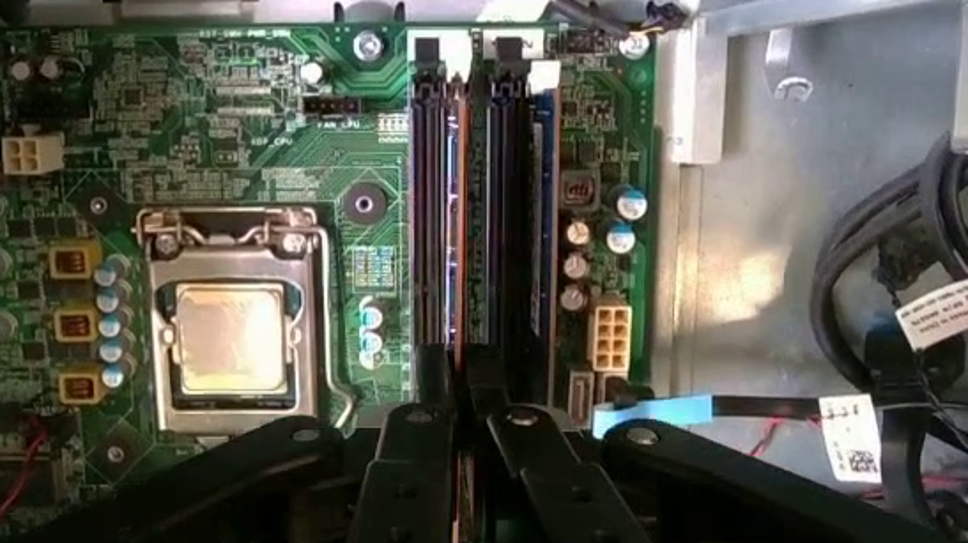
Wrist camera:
**Question:** The square metal processor socket at pixel (230, 351) less wide than 2.7 inches? Write 1 for yes and 0 for no.
**Answer:** 1

**Question:** What is the depth value of the square metal processor socket at pixel (230, 351)? [inches] No need to be exact.
**Answer:** 8

**Question:** Between the square metal processor socket at pixel (230, 351) and the green motherboard at pixel (50, 190), what's the distance? [inches] No need to be exact.
**Answer:** 3

